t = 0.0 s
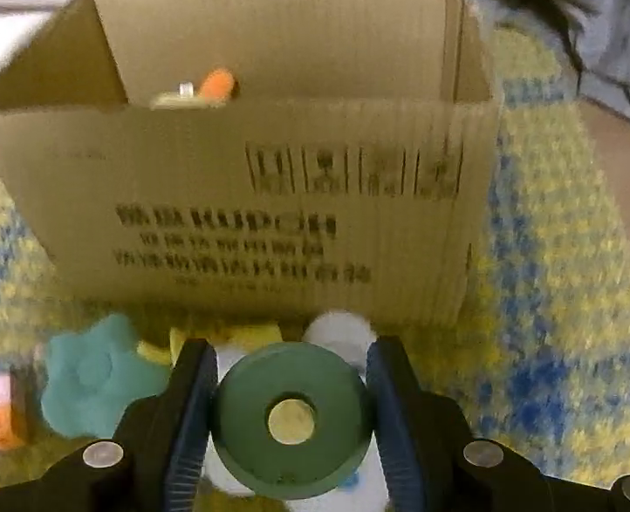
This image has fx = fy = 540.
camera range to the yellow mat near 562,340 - 28.0cm.
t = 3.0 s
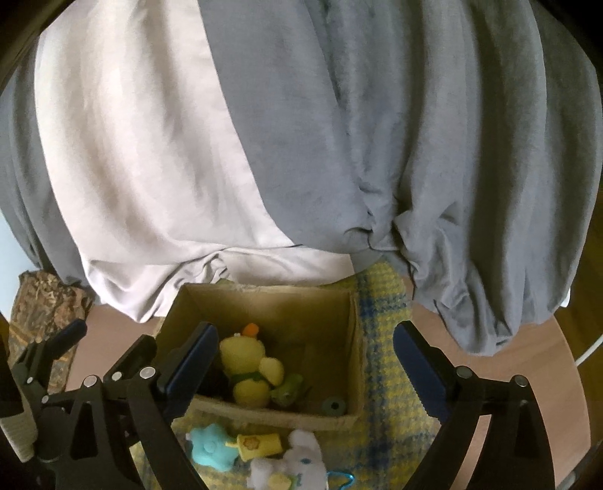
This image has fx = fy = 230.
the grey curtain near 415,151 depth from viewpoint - 24.6cm.
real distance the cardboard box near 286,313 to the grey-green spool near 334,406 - 15.5cm.
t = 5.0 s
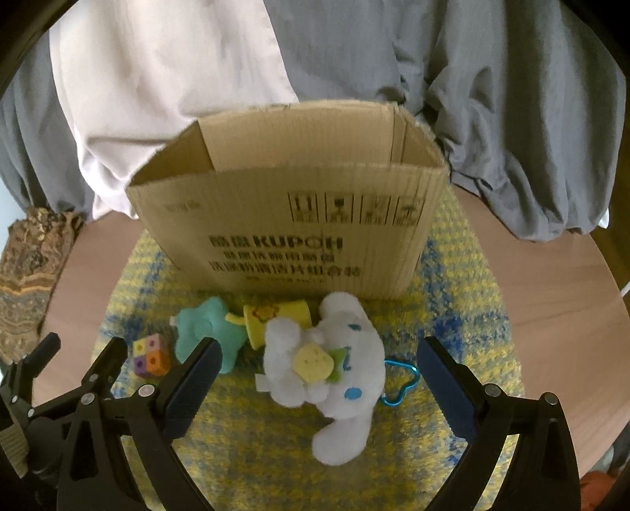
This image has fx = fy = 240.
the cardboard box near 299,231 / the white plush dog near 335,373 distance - 9.8cm.
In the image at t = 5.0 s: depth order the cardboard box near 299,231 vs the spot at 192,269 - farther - The spot at 192,269.
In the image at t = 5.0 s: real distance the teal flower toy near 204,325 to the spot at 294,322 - 10.2cm.
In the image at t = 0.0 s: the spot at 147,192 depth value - 22.7cm.
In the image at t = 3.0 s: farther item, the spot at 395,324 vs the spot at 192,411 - The spot at 395,324.
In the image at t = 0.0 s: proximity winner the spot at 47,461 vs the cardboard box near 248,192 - The cardboard box near 248,192.
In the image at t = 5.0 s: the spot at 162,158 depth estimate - 17.8cm.
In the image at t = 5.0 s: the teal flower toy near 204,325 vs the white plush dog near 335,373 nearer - The white plush dog.
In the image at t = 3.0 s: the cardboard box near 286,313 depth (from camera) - 30.7cm.
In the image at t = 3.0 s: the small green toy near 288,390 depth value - 27.7cm.
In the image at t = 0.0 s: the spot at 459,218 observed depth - 21.6cm.
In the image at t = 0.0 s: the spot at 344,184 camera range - 20.9cm.
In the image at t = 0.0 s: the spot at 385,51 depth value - 31.4cm.
